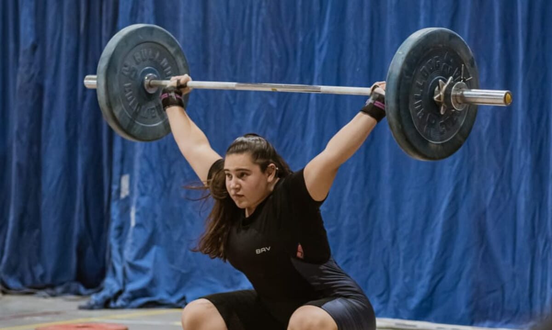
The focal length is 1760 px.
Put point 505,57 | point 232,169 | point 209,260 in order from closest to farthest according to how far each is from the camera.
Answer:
point 232,169
point 505,57
point 209,260

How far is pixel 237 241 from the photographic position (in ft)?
19.5

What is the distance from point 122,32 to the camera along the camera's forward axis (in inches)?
296

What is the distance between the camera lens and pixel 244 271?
599cm

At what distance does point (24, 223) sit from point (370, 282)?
343 centimetres

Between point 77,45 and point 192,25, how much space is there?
136 centimetres

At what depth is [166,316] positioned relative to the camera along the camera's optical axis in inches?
399

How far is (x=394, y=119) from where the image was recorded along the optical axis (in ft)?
18.9

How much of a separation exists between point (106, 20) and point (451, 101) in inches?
234

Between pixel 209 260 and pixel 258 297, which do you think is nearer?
pixel 258 297

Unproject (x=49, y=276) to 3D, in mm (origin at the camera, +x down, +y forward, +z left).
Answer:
(764, 12008, 1548)

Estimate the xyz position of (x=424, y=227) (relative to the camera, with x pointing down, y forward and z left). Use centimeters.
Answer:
(33, 934, -79)

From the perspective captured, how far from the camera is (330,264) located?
19.4 feet

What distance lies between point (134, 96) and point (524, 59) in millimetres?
2287

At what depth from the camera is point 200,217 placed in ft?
35.8

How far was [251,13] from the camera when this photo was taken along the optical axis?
10.6 m

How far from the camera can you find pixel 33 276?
1207cm

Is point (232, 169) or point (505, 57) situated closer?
point (232, 169)

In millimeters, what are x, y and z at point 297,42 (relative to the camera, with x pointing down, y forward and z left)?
(-711, 10211, -127)

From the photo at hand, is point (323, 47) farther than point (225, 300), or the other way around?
point (323, 47)

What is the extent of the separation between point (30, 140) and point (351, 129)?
6.79 m

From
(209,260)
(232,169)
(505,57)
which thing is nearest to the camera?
(232,169)

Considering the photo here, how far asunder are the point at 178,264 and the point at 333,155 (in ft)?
18.0
